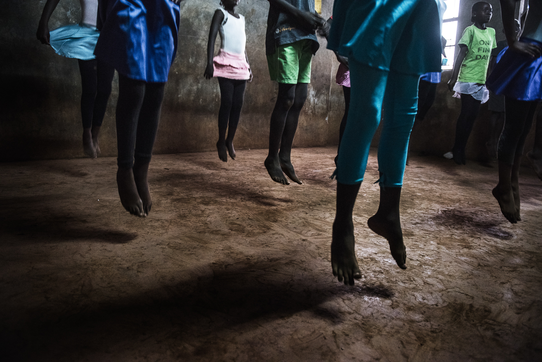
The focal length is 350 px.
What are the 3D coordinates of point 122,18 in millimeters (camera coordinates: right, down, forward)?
(-620, -679, 1479)

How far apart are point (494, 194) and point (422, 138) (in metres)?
3.76

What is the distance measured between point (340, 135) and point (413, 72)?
5.49 feet

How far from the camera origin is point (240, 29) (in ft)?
11.7

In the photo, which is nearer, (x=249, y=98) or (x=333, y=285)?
(x=333, y=285)

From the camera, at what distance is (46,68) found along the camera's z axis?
3537 mm

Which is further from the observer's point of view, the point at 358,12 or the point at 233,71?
the point at 233,71

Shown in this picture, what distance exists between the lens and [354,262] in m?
1.17

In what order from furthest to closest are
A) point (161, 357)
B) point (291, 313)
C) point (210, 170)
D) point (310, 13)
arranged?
point (210, 170) > point (310, 13) > point (291, 313) > point (161, 357)

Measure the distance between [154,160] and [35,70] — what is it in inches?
55.6

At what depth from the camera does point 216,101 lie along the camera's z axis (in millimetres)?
4672

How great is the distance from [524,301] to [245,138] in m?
4.16

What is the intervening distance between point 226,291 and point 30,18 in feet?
11.9

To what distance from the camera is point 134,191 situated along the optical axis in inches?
64.4

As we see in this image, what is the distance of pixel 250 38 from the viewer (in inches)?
191

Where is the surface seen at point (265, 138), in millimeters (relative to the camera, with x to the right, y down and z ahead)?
(-83, -625, 5211)

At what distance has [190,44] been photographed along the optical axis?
14.2 feet

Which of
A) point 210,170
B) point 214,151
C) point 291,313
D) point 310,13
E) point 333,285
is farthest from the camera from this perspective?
point 214,151

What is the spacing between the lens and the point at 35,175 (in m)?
2.82

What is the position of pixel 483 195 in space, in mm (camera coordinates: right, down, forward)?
(1712, 120, 2844)

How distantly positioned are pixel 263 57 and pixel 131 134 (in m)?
3.75

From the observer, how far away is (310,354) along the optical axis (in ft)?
2.85

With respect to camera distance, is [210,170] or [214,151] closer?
[210,170]
